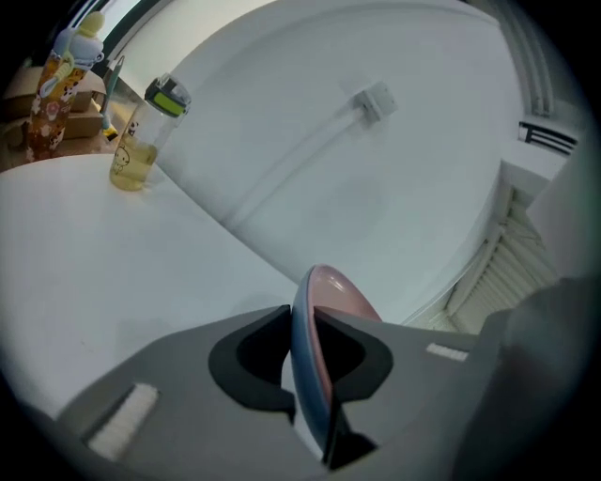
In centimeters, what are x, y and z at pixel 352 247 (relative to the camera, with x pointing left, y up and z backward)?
(-19.1, -3.2, -47.9)

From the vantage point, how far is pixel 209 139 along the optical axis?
0.809ft

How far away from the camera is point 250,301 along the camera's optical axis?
0.234 meters

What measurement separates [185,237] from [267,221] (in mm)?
211

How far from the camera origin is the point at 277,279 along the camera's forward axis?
35.3cm

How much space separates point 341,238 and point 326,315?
1.270 feet

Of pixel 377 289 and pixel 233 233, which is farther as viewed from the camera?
pixel 377 289

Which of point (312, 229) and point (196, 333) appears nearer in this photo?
point (196, 333)

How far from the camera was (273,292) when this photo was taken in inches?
11.92

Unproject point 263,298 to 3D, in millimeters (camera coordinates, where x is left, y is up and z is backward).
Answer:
(69, -119, -264)

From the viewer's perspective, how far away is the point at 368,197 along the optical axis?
39.7cm

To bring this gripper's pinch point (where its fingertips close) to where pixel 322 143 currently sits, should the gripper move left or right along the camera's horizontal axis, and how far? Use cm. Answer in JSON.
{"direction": "right", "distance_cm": 5.1}

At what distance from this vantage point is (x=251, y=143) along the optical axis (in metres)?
0.275

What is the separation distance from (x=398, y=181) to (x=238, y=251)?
20.13 inches

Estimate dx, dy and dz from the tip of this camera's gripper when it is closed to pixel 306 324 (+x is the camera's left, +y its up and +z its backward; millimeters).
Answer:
(2, -4, 25)

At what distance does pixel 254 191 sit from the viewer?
13.08 inches

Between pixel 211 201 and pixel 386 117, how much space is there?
0.524 m

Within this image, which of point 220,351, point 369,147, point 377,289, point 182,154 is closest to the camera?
point 220,351

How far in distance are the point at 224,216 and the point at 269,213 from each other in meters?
0.118

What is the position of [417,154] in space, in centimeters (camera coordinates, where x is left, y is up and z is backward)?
(-39.2, 27.6, -34.4)

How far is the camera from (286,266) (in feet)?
1.535

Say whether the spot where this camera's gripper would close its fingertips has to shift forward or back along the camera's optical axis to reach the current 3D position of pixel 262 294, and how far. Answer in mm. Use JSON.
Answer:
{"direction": "forward", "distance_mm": 161}

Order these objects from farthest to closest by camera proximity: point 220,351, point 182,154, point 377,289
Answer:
point 377,289
point 182,154
point 220,351

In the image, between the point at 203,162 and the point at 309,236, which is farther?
the point at 309,236

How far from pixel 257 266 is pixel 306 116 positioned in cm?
37.2

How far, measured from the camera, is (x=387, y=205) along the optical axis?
0.420 meters

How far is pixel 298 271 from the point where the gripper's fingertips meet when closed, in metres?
0.383
